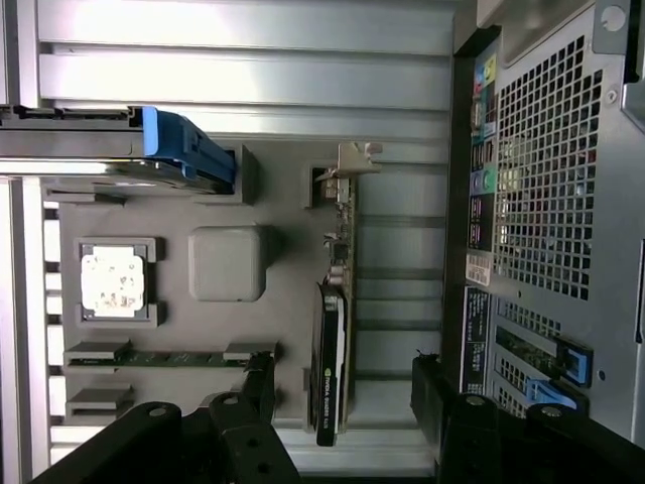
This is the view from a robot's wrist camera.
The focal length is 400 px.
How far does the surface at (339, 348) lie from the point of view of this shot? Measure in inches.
From the lens, the surface at (339, 348) is about 8.8in away.
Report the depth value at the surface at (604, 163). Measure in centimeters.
The surface at (604, 163) sits 15.1cm from the camera.
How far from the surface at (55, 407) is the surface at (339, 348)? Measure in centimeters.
distance from the surface at (339, 348) to the surface at (55, 407) is roughly 24.3cm
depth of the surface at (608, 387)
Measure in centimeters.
In this image, the depth of the surface at (608, 387) is roughly 14.8cm.
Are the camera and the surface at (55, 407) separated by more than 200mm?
yes
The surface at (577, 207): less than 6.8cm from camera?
no
